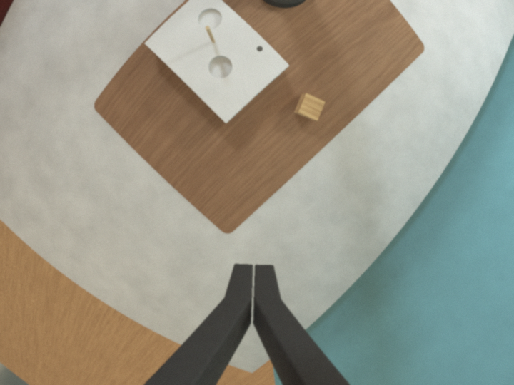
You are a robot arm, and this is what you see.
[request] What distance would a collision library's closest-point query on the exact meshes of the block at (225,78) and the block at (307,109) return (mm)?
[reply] 43
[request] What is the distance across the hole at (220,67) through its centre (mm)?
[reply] 31
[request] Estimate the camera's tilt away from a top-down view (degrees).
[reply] 18
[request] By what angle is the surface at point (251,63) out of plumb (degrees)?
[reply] 90
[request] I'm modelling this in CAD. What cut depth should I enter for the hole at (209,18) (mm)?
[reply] 6
